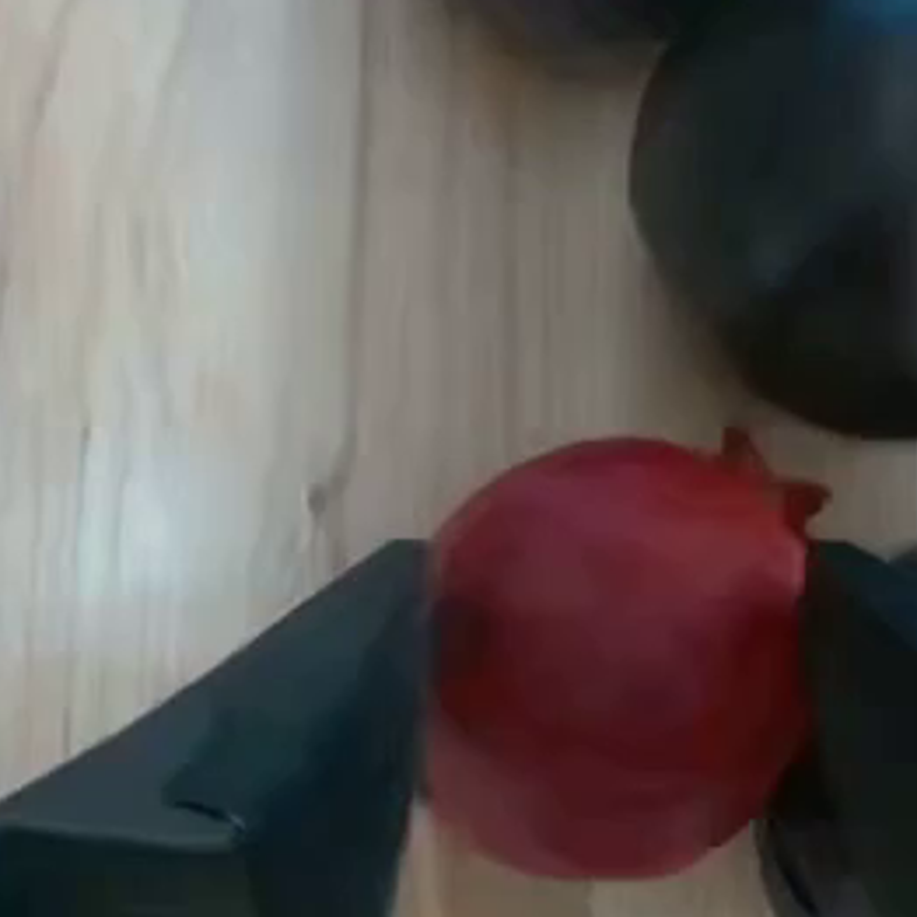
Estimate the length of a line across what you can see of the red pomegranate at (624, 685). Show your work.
Actual size ~ 4.3 cm
Edge pixels: (621, 877), (629, 440)
Apparent size = sqrt((629 - 621)**2 + (877 - 440)**2) = 437 px
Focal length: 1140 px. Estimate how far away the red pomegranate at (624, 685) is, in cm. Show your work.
Distance = focal length * actual size / apparent size = 1140 * 4.3 / 437 = 11.2 cm
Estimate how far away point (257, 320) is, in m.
0.143
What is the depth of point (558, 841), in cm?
11.0
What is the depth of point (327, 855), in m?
0.069
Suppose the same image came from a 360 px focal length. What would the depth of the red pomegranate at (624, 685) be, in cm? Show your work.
Distance = focal length * actual size / apparent size = 360 * 4.3 / 437 = 3.5 cm
